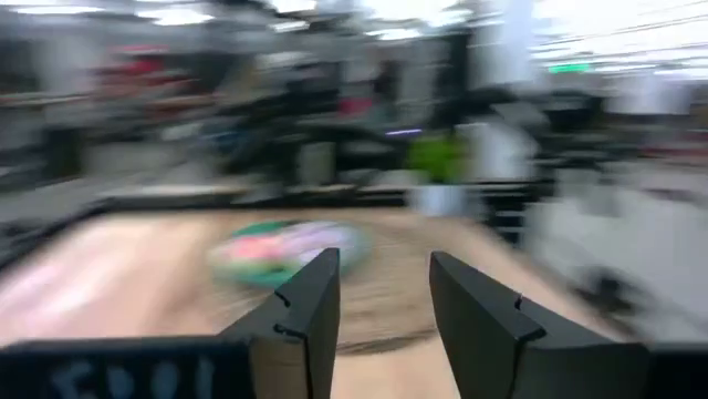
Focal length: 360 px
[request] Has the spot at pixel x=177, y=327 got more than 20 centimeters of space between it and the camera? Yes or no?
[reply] Yes
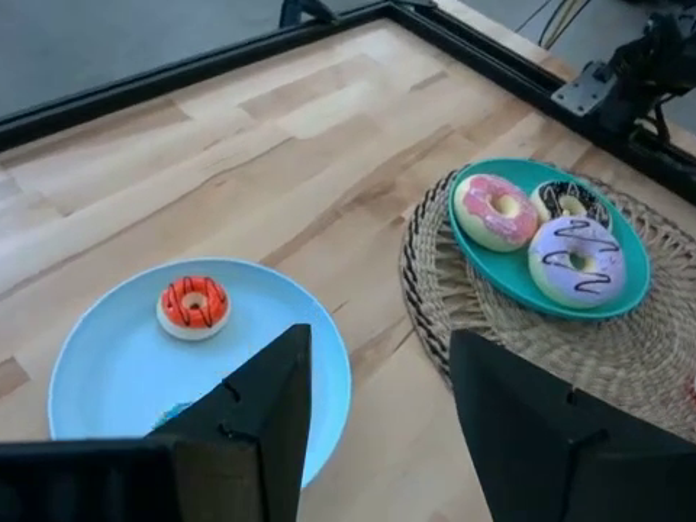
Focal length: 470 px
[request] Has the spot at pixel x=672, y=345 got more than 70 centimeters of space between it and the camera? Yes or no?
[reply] No
